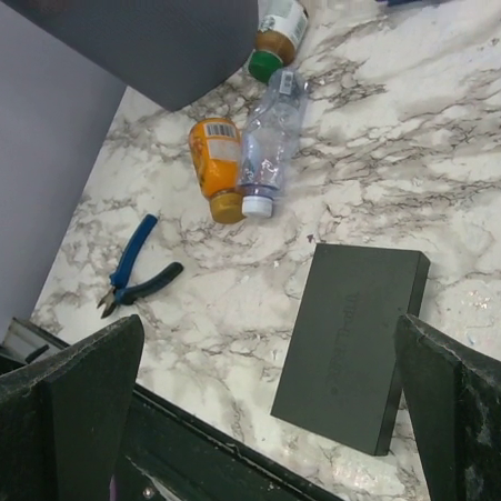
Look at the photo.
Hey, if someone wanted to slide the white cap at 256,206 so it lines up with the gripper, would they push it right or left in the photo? Right
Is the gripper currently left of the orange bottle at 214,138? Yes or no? No
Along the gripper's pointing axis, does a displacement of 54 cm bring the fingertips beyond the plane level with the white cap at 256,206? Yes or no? Yes
